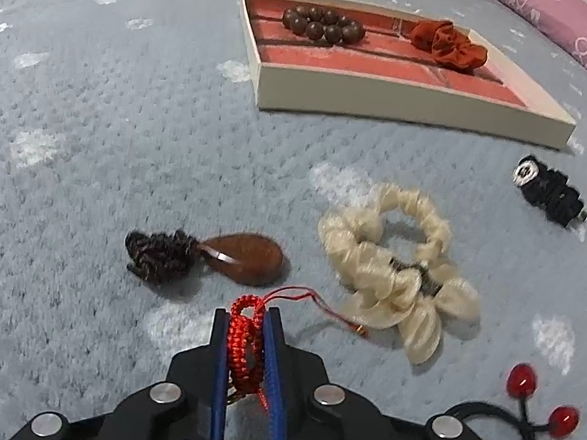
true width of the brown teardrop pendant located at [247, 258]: 23 mm
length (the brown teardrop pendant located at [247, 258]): 34 mm
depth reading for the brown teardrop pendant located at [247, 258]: 164 mm
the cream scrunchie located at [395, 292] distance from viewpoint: 140 mm
